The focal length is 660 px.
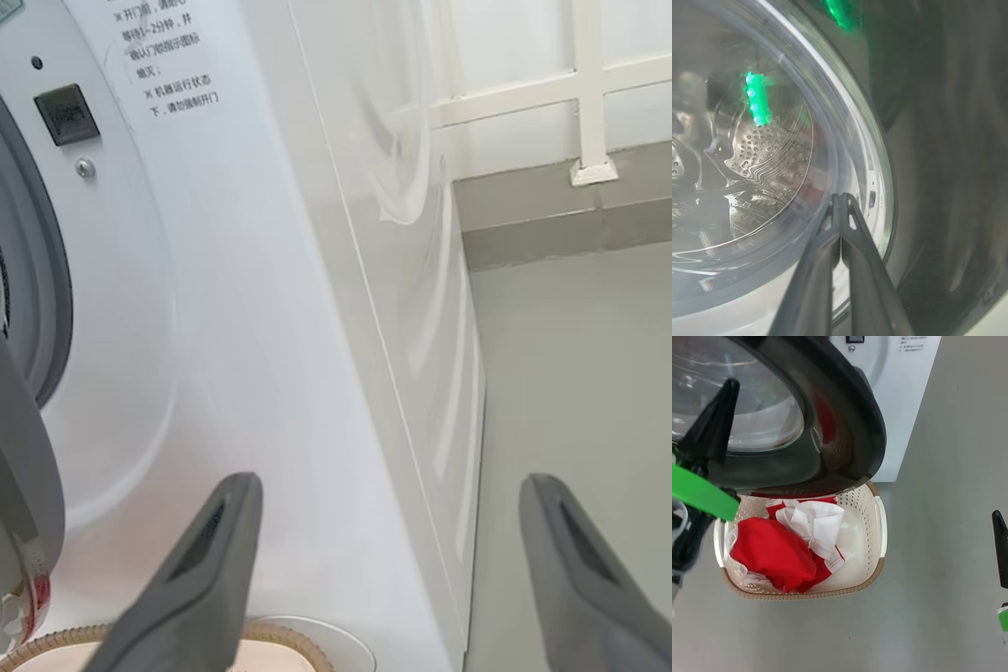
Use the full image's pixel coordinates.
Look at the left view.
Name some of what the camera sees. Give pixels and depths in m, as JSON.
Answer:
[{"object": "machine", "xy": [265, 310], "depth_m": 0.323}, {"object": "white railing", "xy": [582, 42], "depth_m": 1.003}]

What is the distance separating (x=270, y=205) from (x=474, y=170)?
3.244 feet

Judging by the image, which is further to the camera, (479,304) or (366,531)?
(479,304)

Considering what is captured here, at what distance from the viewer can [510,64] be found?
1.088 m

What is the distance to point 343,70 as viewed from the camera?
365 millimetres

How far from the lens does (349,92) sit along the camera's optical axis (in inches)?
14.61

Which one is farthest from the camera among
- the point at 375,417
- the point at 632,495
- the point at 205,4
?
the point at 632,495

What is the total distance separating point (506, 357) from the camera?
89.3 centimetres

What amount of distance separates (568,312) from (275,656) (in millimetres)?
681

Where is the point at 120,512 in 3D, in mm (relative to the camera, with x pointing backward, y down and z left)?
(-435, 121, 144)

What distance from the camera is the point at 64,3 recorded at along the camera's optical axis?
10.43 inches

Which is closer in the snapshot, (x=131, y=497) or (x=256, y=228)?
(x=256, y=228)

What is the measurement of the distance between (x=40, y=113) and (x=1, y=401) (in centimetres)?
14.5

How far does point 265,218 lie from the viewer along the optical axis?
11.68 inches

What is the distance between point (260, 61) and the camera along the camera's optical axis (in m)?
0.265

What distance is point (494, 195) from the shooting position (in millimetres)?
1162

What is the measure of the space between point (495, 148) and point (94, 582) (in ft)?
3.228

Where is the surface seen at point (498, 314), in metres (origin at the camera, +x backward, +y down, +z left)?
(-0.996, -0.031, -0.253)
